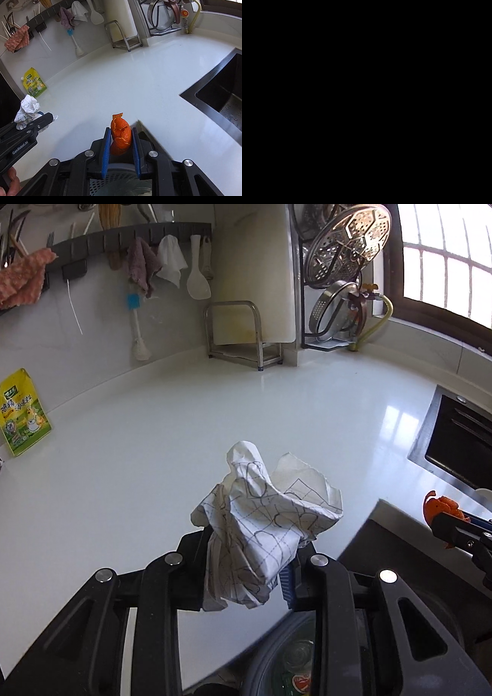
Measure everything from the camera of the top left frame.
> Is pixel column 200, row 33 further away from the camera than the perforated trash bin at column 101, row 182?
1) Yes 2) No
1
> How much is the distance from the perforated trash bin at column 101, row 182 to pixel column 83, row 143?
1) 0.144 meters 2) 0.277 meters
1
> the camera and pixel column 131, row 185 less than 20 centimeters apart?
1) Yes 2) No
2
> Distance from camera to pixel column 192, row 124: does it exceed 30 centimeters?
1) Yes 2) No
2
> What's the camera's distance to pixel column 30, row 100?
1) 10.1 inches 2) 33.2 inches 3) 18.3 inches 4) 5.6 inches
4
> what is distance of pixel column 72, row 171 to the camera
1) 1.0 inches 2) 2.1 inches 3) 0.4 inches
2
